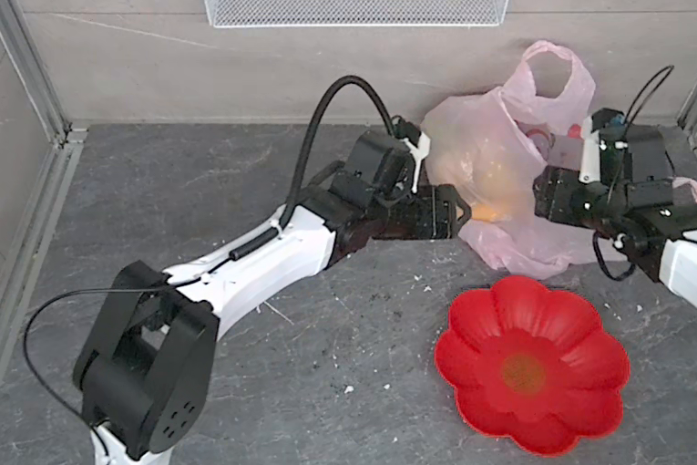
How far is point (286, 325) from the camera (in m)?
0.97
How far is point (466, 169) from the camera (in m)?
1.06
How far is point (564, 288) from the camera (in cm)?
101.5
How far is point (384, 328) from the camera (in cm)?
97.3
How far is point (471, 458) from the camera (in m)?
0.85
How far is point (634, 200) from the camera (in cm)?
68.1
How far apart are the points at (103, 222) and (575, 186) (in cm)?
73.8
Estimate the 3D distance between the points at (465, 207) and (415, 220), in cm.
8.7
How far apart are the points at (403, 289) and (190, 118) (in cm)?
54.3
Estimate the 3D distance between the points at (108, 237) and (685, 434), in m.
0.89
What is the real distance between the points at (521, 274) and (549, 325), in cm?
8.4
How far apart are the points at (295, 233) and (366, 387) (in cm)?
37.2
